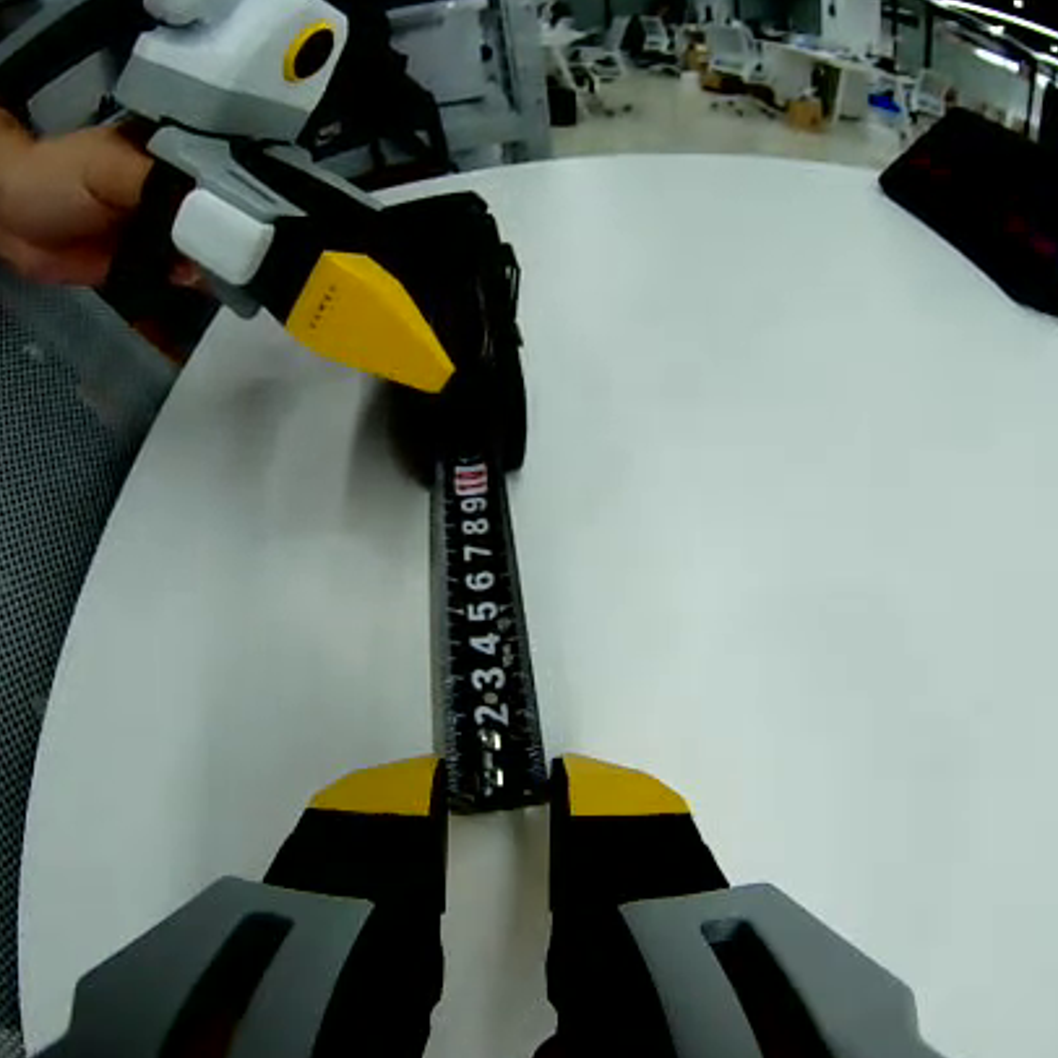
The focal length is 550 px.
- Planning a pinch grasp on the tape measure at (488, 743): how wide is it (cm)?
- Probably around 2.2 centimetres.
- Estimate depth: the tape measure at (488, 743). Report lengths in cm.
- Maybe 11.6 centimetres.
